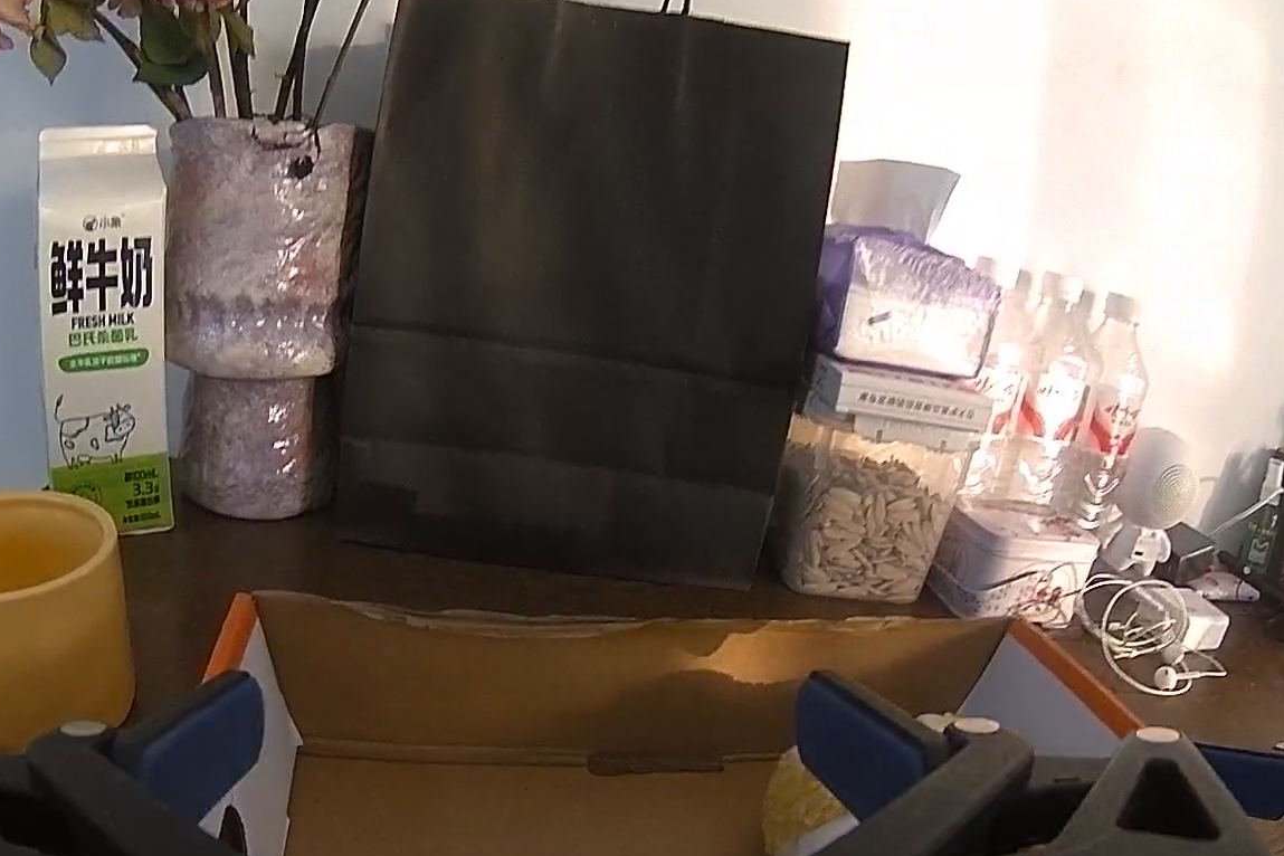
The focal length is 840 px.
### With the yellow ceramic mug as the reference, is the tall black paper bag @ 593,286 to its left or right in the image?
Right.

### Against the yellow ceramic mug, is the tall black paper bag @ 593,286 farther from or nearer to the camera? Reply farther or closer.
Farther.

### Given a maximum jaw aperture of 17 centimetres, is the tall black paper bag @ 593,286 too wide to be grasped between the jaws? Yes or no?
Yes.

